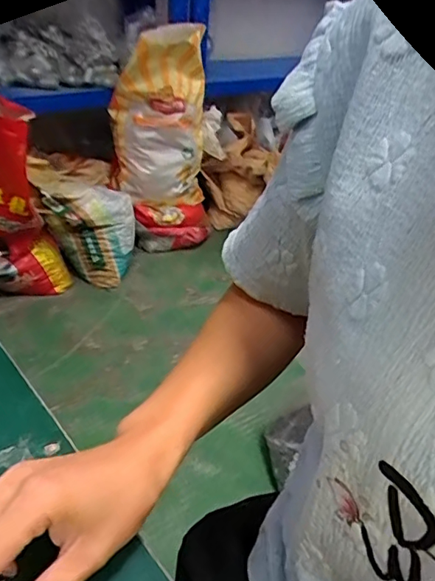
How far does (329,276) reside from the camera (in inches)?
9.46

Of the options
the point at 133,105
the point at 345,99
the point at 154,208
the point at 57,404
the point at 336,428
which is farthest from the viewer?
the point at 154,208

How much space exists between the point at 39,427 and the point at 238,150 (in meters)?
1.853

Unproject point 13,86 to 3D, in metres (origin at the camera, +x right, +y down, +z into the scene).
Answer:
(-0.614, -0.614, 1.563)

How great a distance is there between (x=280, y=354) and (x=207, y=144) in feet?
5.467

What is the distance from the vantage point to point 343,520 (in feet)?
0.770

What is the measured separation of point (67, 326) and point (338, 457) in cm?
151.7

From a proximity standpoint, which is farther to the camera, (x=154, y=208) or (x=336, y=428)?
(x=154, y=208)

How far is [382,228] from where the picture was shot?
0.215 meters

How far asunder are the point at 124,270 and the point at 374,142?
5.732 feet

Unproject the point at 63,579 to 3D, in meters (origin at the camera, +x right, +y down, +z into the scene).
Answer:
(-0.076, 0.143, 0.254)

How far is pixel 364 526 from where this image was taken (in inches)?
8.87

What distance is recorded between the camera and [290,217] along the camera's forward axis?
32.2 cm

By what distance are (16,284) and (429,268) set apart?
1785 mm

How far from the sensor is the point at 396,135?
0.222 meters

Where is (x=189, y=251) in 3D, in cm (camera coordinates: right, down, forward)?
(-11.1, -15.9, 208.2)

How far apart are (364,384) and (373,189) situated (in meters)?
0.084

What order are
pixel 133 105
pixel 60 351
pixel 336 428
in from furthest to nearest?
1. pixel 133 105
2. pixel 60 351
3. pixel 336 428

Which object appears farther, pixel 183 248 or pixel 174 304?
pixel 183 248

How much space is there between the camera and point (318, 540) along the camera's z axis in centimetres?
25.9

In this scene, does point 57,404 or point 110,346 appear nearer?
point 57,404

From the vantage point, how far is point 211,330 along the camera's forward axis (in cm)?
39.5

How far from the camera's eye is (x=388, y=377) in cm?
19.4
